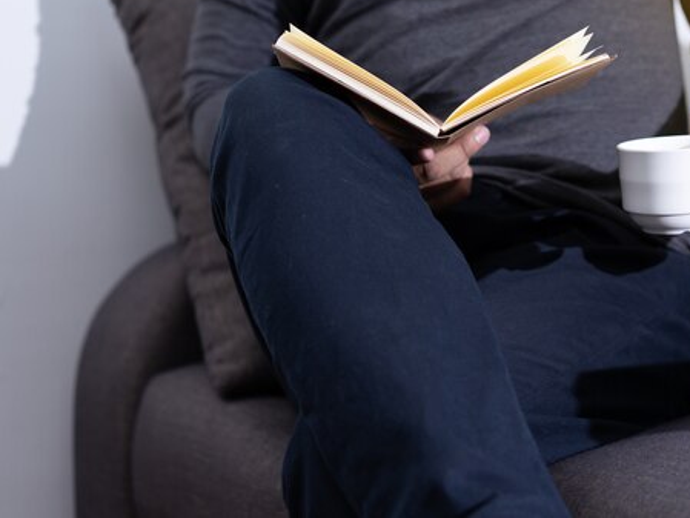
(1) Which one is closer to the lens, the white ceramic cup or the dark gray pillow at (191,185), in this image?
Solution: The white ceramic cup
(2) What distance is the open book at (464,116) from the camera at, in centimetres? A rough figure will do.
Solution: 124 cm
